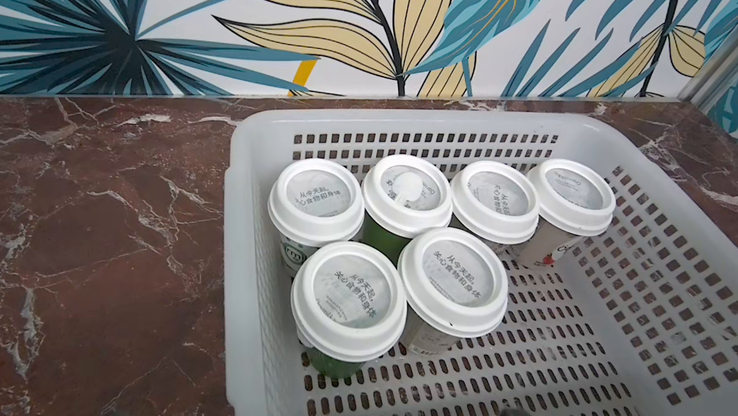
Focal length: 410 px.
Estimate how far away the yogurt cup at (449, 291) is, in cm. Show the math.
Actual span: about 6.5 cm
Endpoints: (406, 292), (508, 290)
Span in pixels = sqrt((508 - 406)^2 + (292 - 290)^2) = 102 px
Distance from the camera = focal length * actual span / span in pixels = 410 * 6.5 / 102 = 26.1 cm
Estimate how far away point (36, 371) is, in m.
0.28
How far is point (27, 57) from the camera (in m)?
0.46
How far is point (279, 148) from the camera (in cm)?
32.9
